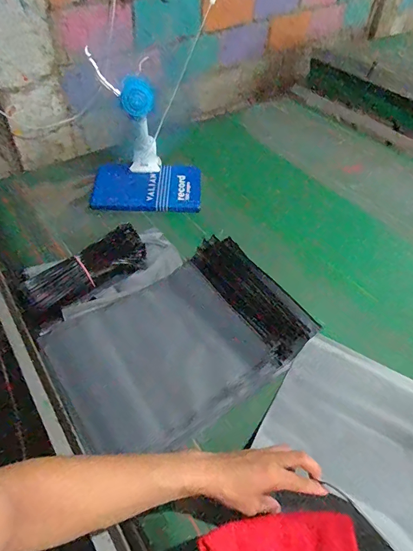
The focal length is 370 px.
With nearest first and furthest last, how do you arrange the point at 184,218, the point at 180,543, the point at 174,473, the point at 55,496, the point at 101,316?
1. the point at 55,496
2. the point at 174,473
3. the point at 180,543
4. the point at 101,316
5. the point at 184,218

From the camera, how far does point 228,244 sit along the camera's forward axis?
0.826 metres

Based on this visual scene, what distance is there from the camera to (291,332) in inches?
27.91

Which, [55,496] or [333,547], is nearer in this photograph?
[55,496]

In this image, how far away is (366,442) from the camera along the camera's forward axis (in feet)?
2.103

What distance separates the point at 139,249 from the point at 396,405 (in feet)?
1.921

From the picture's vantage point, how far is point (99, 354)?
0.722 m

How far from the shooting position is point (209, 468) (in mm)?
462

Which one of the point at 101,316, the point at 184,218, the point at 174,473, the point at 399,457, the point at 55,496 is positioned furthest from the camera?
the point at 184,218

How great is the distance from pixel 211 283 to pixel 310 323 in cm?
21.2

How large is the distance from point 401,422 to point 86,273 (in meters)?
0.654

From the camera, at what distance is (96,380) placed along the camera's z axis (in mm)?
688

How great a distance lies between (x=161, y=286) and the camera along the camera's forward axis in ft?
2.626

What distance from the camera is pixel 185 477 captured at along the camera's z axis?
17.75 inches

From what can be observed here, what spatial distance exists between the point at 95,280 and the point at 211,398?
35.9 centimetres

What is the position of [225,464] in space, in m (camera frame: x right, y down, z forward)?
(0.024, 0.237, 0.471)

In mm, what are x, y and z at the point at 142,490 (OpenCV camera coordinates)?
(-74, 246, 427)

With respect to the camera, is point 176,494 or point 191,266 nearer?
point 176,494

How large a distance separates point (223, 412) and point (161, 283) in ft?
1.003

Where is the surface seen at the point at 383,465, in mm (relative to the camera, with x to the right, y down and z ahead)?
(286, 307, 610)

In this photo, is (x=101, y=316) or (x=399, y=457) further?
(x=101, y=316)

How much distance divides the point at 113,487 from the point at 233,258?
1.667 ft

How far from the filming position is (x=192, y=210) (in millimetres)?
1029
